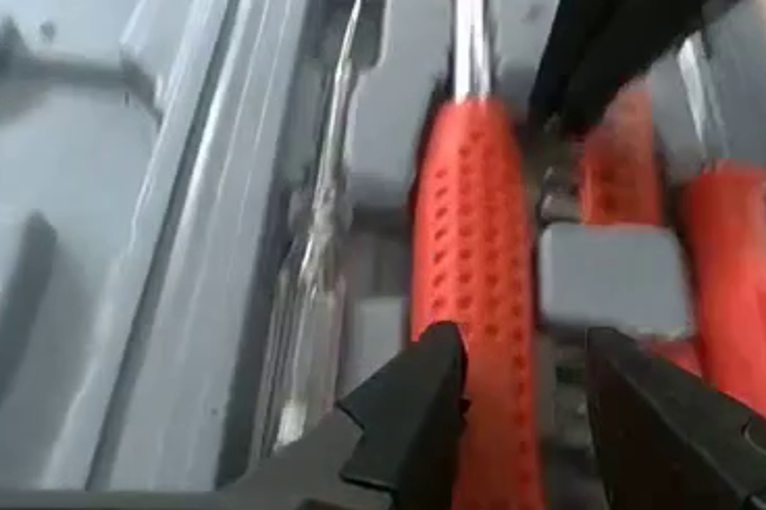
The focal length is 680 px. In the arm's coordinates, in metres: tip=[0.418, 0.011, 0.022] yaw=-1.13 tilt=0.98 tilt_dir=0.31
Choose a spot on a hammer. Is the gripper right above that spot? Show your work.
Hammer: pixel (473, 234)
Spot straight below the gripper: (510, 372)
Gap right in the picture ≈ -0.007 m
Gap up in the picture ≈ 0.027 m
Picture right, in the arm's axes = (cos(yaw), sin(yaw)) = (cos(-1.13), sin(-1.13)) = (0.427, -0.904)
Picture up, in the arm's axes = (-sin(yaw), cos(yaw)) = (0.904, 0.427)
Move = gap right × picture right + gap up × picture up = -0.007 × (0.427, -0.904) + 0.027 × (0.904, 0.427) = (0.021, 0.018) m
New position = tip + move = (0.418, 0.011) + (0.021, 0.018) = (0.439, 0.029) m
Distance to move = √(0.021² + 0.018²) = 0.028 m
Lined up (within 0.02 m)? 0.028 ≥ 0.02, so no
